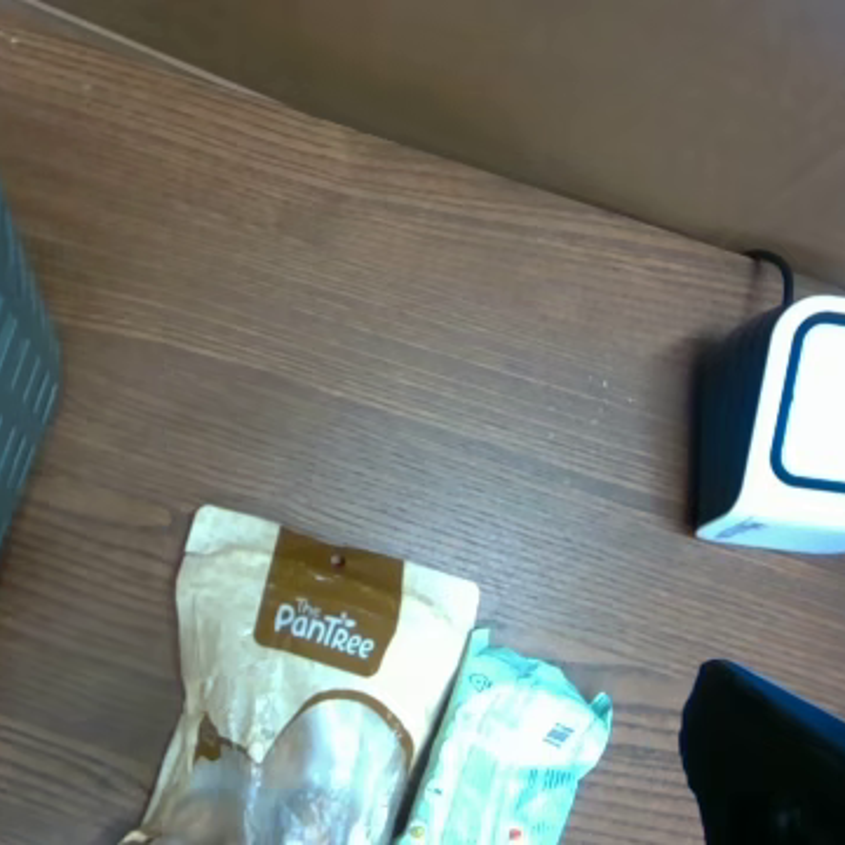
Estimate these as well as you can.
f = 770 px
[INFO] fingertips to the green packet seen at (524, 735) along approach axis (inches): 7.8
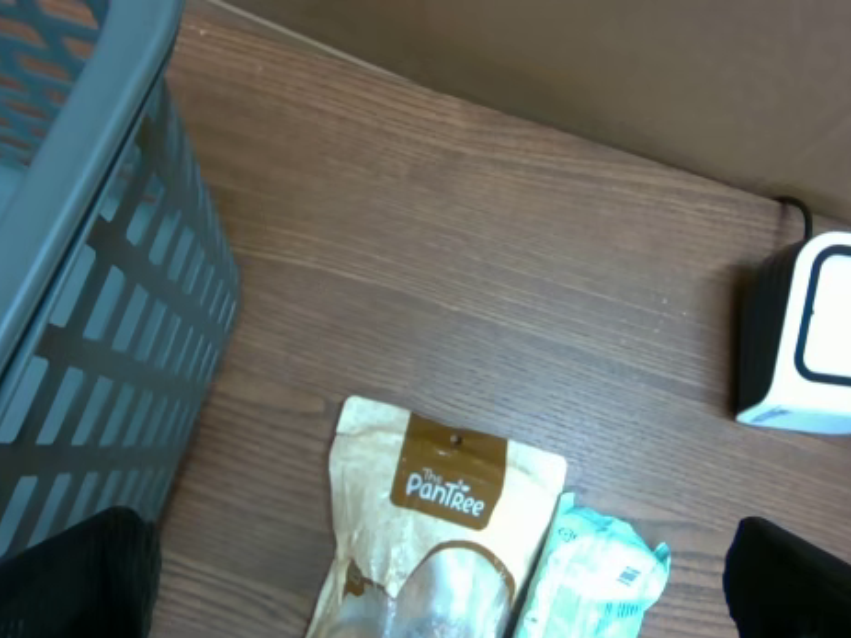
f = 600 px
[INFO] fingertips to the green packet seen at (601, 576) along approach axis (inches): 7.8
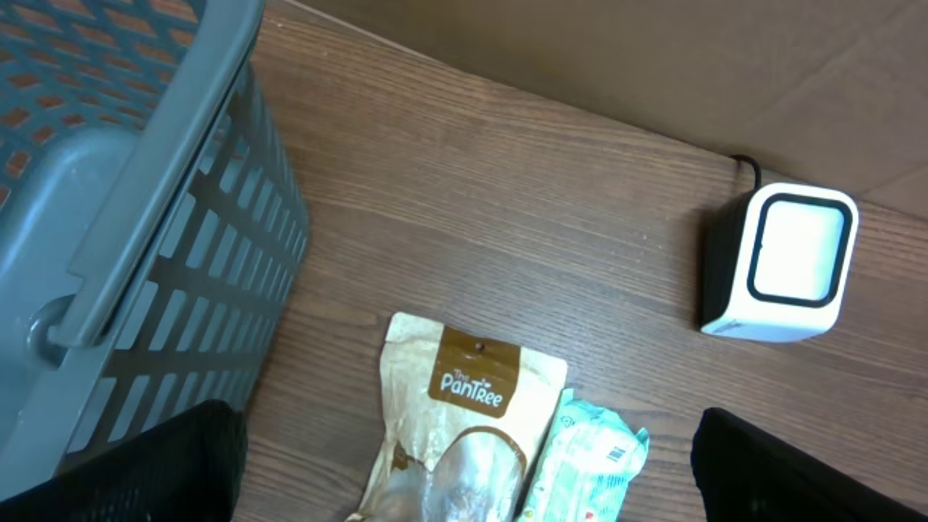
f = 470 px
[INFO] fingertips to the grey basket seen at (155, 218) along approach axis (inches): 2.7
